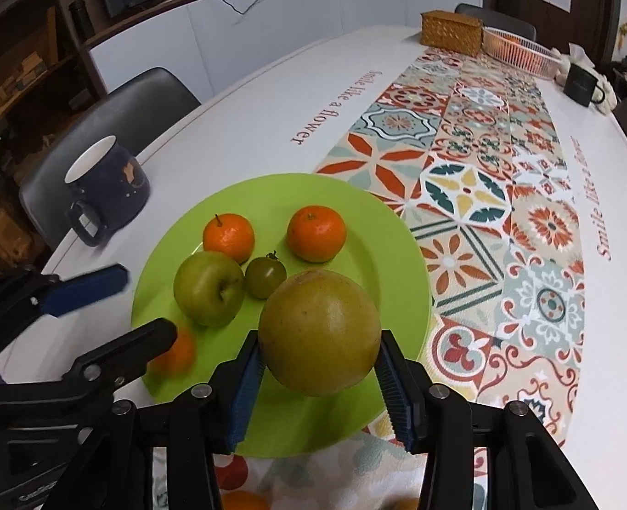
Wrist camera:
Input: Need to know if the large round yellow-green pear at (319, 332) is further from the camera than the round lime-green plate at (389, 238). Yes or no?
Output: no
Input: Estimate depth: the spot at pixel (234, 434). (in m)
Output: approx. 0.067 m
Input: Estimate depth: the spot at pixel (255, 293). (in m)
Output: approx. 0.188 m
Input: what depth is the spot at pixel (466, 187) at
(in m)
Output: approx. 0.244 m
